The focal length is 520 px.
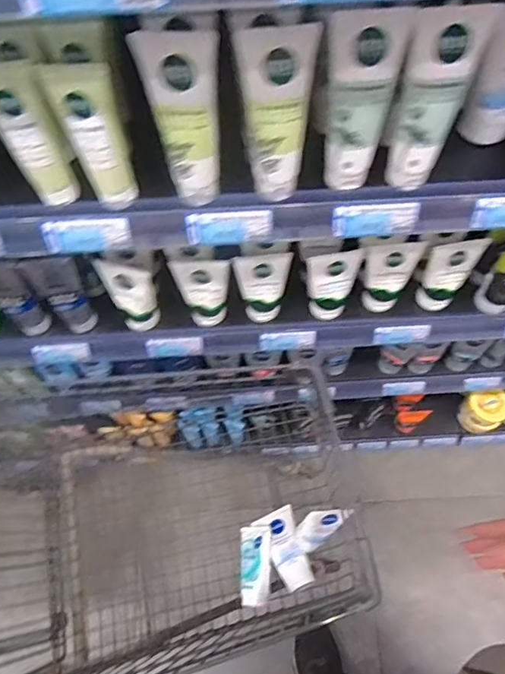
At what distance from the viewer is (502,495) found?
1442 mm

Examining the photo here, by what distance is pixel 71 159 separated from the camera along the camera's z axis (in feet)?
1.56

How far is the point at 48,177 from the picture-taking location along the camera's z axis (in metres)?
0.49

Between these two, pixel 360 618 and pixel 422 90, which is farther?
pixel 360 618

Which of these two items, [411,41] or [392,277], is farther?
[392,277]

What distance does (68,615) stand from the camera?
36.93 inches

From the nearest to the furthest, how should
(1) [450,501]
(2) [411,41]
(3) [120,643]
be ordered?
1. (2) [411,41]
2. (3) [120,643]
3. (1) [450,501]

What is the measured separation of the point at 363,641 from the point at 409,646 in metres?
0.12

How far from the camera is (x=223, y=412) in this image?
1.22m

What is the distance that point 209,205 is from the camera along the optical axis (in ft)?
1.69

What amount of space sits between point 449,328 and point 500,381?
34.9cm

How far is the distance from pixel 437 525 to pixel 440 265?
93.8 centimetres

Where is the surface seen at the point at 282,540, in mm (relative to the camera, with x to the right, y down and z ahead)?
(53, 351, 885)

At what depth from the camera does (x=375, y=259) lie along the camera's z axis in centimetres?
70.6

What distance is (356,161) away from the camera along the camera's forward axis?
0.48 m

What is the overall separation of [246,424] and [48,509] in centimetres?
46.8

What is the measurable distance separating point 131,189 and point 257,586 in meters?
0.67

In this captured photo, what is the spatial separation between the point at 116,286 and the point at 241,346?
0.22 m

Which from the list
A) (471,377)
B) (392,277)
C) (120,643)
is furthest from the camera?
(471,377)

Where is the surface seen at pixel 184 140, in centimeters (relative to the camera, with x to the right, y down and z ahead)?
(-5.7, -16.7, 44.6)

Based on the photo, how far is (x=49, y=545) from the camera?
97.4 cm

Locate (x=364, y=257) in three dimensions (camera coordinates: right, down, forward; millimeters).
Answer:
(152, -107, 707)

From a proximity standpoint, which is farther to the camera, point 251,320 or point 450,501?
point 450,501
